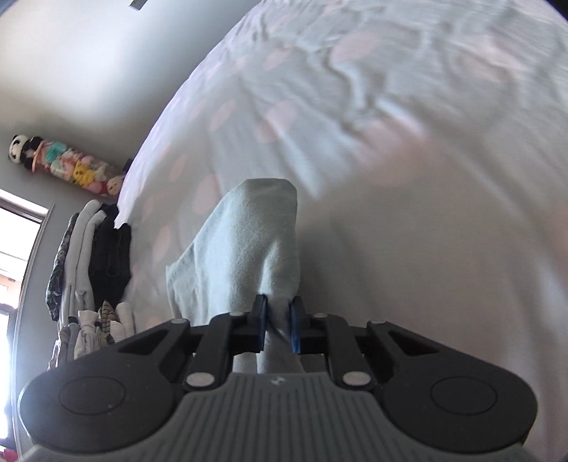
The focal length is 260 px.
1. Which is at less depth: the point at (128, 312) or the point at (440, 280)?
the point at (440, 280)
2. checking depth order, the point at (386, 103) or the point at (282, 195) nearer the camera?
the point at (282, 195)
3. what is distance of the point at (195, 55) to the camera
approx. 144 centimeters
